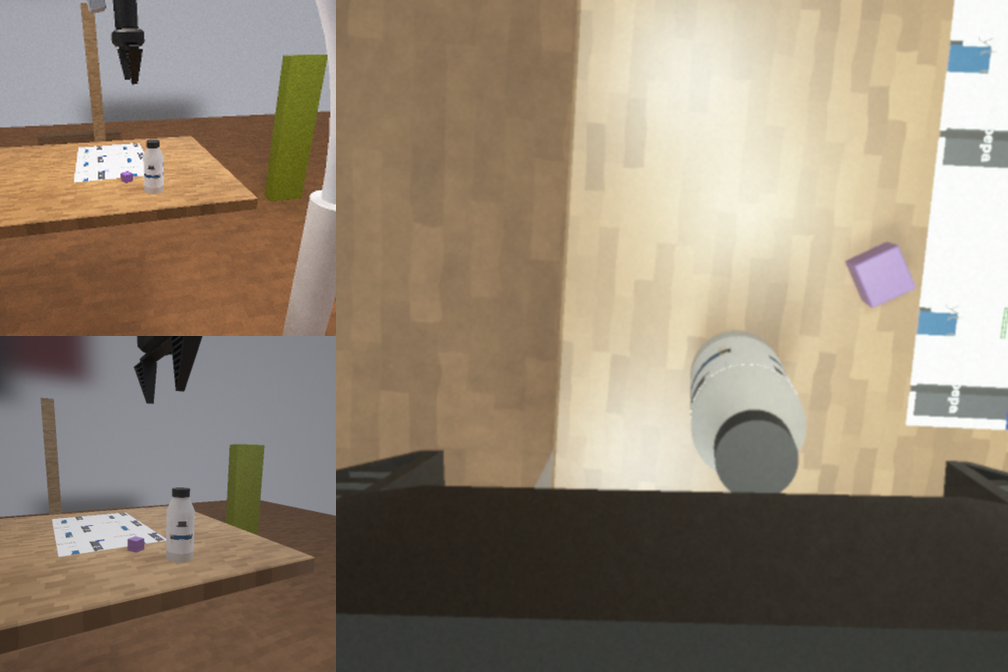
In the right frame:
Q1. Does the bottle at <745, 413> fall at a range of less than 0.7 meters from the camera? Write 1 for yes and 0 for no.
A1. 1

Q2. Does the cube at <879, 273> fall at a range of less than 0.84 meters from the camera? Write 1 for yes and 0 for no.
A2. 1

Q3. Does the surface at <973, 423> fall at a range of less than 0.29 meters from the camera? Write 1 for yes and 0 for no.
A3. 0

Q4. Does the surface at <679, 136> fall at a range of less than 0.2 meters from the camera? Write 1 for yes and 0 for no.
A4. 0

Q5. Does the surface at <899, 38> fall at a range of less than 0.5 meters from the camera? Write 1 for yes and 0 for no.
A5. 1

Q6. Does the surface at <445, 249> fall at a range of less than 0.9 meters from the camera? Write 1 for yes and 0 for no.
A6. 0

